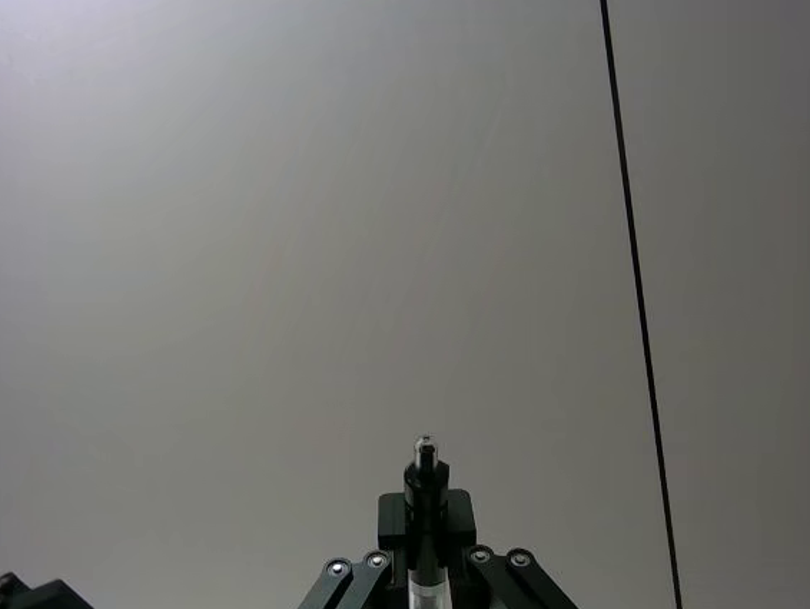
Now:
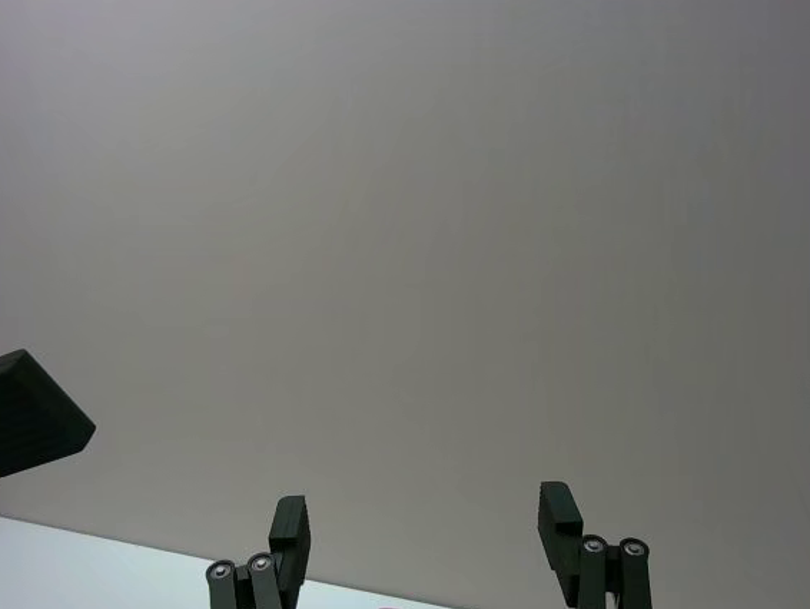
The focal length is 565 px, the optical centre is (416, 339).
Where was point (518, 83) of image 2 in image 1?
[394, 239]
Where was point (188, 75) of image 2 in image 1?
[129, 240]
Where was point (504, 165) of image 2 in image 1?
[391, 299]
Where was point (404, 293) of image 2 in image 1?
[324, 401]
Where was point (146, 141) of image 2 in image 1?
[96, 292]
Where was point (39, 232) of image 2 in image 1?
[1, 372]
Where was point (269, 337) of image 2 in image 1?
[215, 446]
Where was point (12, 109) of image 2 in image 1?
out of view
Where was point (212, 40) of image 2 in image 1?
[148, 214]
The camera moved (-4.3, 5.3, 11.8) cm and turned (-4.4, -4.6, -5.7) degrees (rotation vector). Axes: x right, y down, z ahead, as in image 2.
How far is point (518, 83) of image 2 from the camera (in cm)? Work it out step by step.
Match in image 1: (394, 239)
Lens distortion: small
Without the rotation = (394, 239) rotated by (4.4, 4.6, 5.7) degrees = (452, 194)
Shift in y = 194 - 83 = 111 px
Pixels from centre = 194 - 339 = -145 px
Depth = (focal length * move down - pixels from centre * move ahead) / shift = (565 * 5.3 - (-145) * 11.8) / 111 = (2994.5 - (-1711)) / 111 = 4705.5 / 111 = 42.4 cm
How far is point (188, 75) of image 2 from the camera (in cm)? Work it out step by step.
Match in image 1: (129, 240)
Lens distortion: small
Without the rotation = (129, 240) rotated by (4.4, 4.6, 5.7) degrees = (192, 174)
Shift in y = 174 - 75 = 99 px
Pixels from centre = 174 - 339 = -165 px
Depth = (focal length * move down - pixels from centre * move ahead) / shift = (565 * 5.3 - (-165) * 11.8) / 99 = (2994.5 - (-1947)) / 99 = 4941.5 / 99 = 49.9 cm
